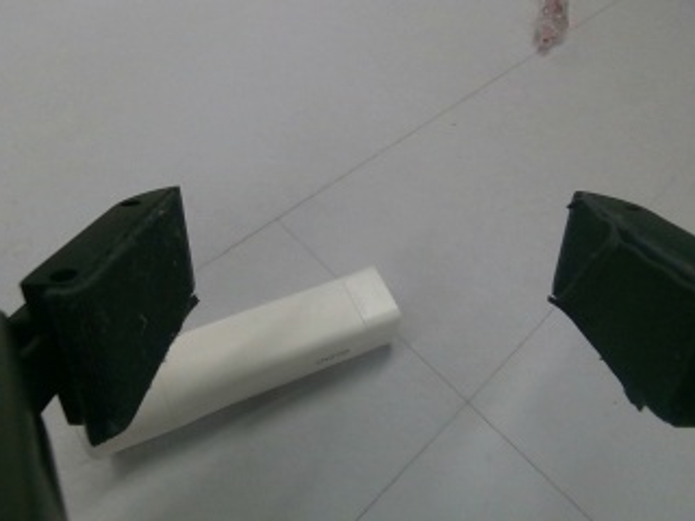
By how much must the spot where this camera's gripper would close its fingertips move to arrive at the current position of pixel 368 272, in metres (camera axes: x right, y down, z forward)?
(0.002, 0.008, 0.035)

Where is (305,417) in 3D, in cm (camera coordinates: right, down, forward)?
(-1.2, 4.6, 13.6)

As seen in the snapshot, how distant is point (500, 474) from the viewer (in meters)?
0.131

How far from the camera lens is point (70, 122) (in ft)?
0.651

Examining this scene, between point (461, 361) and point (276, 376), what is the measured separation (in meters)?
0.059

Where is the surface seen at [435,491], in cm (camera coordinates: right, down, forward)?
(2.4, 6.3, 12.8)

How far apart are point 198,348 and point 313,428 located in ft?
0.132

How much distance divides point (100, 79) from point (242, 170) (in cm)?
9.0

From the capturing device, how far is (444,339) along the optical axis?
0.153 m

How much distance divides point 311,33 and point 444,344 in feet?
0.593

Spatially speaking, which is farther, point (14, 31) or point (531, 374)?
point (14, 31)

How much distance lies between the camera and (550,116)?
221mm

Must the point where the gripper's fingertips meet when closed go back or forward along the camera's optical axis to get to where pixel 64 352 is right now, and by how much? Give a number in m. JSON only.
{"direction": "back", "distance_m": 0.040}

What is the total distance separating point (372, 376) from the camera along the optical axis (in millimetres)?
145

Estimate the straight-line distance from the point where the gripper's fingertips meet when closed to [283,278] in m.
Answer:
0.061

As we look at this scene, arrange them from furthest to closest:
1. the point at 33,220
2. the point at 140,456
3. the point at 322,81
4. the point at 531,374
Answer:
the point at 322,81 → the point at 33,220 → the point at 531,374 → the point at 140,456

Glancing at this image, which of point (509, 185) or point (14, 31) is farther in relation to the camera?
point (14, 31)

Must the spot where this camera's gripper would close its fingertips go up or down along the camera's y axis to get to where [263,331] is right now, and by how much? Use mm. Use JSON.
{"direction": "down", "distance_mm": 24}

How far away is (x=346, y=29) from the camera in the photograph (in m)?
0.250

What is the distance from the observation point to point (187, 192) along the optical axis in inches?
7.12

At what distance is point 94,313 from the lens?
0.068m

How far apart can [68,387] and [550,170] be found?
192 millimetres

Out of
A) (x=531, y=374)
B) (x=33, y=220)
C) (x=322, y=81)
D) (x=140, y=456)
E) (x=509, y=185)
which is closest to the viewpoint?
(x=140, y=456)

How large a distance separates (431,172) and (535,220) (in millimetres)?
45

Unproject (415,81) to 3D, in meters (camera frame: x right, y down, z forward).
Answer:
(0.033, -0.087, 0.228)

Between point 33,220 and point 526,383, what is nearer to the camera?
point 526,383

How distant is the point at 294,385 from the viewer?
0.142 meters
